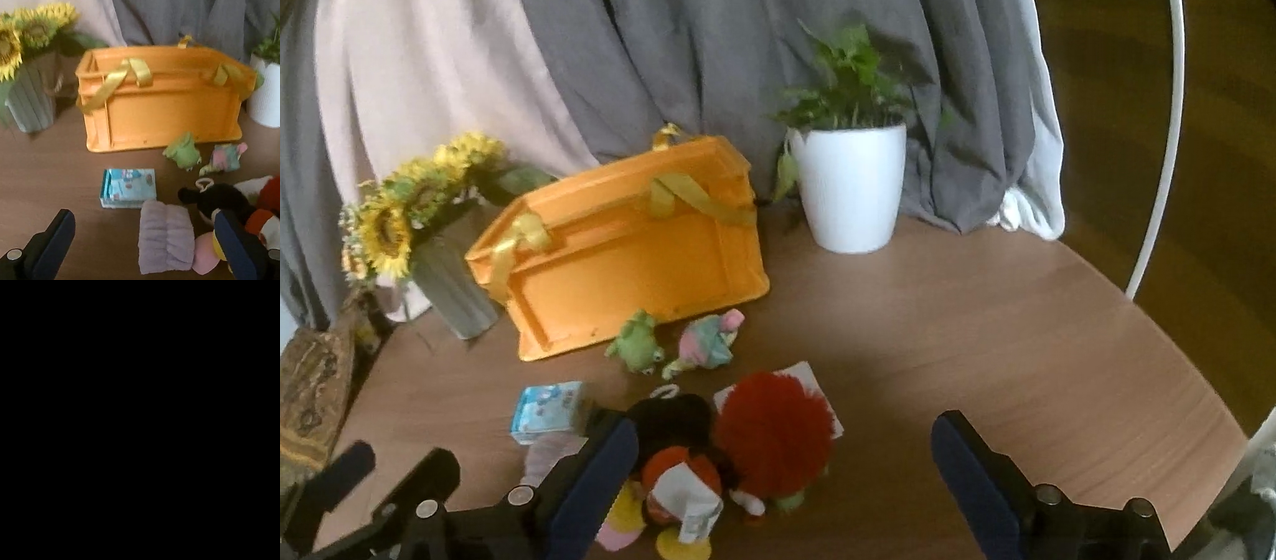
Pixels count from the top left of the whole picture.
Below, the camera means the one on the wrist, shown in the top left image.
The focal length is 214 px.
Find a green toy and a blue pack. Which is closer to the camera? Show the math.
Green toy: pixel (183, 151), depth ≈ 31.4 cm
Blue pack: pixel (129, 188), depth ≈ 26.8 cm
Depths: 26.8 < 31.4
Answer: blue pack
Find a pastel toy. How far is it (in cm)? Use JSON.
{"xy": [227, 157], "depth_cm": 30.7}
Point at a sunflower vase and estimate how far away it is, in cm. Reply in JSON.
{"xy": [32, 103], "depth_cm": 37.6}
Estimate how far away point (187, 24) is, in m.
0.453
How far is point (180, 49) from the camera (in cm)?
42.8
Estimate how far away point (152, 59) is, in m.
0.430
